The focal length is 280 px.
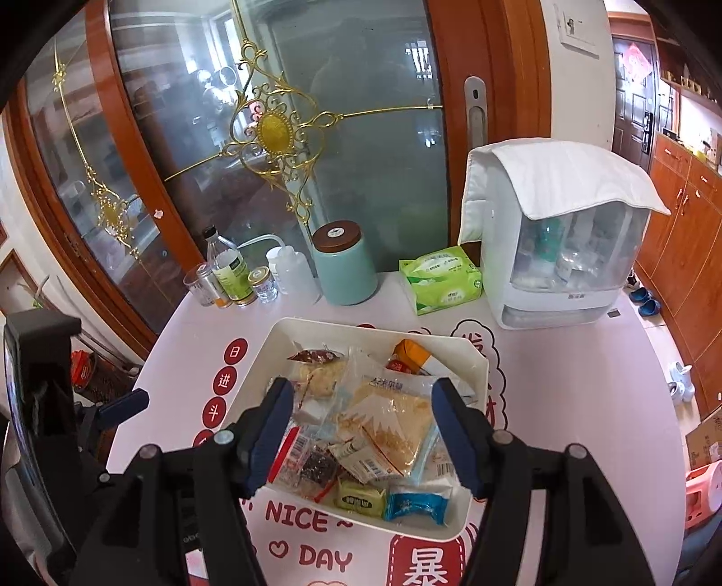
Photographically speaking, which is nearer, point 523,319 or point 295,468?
point 295,468

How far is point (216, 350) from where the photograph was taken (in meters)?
0.521

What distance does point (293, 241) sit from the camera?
583 mm

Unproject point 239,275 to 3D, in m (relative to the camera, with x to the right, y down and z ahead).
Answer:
(-0.260, -0.073, 0.545)

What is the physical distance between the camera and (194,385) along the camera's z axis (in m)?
0.468

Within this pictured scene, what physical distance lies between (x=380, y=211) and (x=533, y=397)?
0.434 meters

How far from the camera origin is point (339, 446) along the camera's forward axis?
29.8cm

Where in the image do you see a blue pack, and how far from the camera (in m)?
(418, 505), 0.263 m

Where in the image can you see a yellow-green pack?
[359,494]

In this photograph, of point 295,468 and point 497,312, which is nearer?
point 295,468

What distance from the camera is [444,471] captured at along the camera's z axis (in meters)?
0.275

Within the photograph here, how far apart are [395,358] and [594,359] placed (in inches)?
13.94

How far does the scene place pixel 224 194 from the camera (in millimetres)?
497

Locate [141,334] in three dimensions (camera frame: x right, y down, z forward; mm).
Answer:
(-1082, 121, 1036)

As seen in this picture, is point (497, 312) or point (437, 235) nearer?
point (497, 312)

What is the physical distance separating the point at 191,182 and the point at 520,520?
26.79 inches

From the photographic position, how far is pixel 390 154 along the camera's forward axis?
0.431 meters

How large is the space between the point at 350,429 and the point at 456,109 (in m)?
0.494

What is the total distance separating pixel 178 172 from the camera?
0.450 meters
